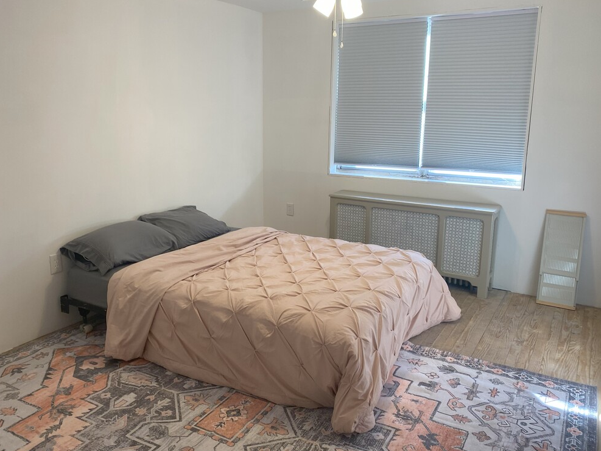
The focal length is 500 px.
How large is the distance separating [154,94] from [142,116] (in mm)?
213

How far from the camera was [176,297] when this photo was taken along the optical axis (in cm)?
286

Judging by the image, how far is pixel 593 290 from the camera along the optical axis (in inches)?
157

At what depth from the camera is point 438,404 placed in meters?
2.65

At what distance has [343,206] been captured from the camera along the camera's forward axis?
15.3 feet

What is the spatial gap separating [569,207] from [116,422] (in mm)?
3534

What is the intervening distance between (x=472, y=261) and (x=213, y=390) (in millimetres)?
2417

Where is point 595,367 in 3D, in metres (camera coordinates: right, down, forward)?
(1.76, 0.85, 3.08)

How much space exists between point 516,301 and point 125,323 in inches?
117

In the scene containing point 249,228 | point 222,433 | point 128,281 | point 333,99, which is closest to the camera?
point 222,433

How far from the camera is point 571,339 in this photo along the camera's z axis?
344 cm

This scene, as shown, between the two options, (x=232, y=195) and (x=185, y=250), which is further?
(x=232, y=195)

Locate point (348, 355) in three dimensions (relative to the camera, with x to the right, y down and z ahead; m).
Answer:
(0.23, 0.61, 2.40)

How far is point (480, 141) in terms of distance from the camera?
4.34 m

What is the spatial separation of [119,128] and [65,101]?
0.48 meters

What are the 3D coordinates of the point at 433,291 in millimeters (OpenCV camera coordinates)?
(914, 450, 3514)

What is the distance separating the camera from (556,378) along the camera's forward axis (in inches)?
116

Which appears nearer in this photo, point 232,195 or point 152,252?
point 152,252

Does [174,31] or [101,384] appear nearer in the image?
[101,384]

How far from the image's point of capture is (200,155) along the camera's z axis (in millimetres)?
4484

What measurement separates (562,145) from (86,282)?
361cm

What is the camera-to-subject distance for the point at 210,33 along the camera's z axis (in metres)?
4.40

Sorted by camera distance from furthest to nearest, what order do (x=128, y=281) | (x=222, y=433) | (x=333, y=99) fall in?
(x=333, y=99), (x=128, y=281), (x=222, y=433)
